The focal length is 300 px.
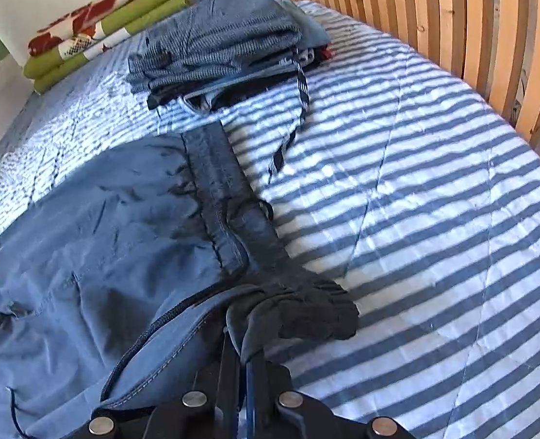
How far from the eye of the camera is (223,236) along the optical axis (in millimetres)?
240

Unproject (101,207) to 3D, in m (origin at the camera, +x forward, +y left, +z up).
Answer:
(0.310, 0.194, 0.020)

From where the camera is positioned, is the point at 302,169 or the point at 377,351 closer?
the point at 377,351

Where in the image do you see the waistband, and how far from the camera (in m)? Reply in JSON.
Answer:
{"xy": [227, 212], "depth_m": 0.256}

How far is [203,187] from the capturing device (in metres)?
0.28

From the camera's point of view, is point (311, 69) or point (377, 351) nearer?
point (377, 351)

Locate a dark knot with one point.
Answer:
[304,309]

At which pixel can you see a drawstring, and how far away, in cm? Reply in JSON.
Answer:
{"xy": [287, 143], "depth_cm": 29.4}

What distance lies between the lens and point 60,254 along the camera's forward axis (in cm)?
28.8

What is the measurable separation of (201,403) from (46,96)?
4.900 feet

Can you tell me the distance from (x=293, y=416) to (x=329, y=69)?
16.03 inches

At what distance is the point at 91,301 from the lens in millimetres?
232

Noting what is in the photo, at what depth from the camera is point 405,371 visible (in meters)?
0.15

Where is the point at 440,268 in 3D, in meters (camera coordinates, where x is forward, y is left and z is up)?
(0.187, -0.122, -0.030)

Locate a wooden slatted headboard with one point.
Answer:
(460,18)

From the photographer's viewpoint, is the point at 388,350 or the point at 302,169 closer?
the point at 388,350

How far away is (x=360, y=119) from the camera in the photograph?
0.29m

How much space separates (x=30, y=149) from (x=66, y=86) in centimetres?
52.9

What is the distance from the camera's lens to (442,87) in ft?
0.99

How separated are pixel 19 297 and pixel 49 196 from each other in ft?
0.55

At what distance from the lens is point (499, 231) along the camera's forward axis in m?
0.19
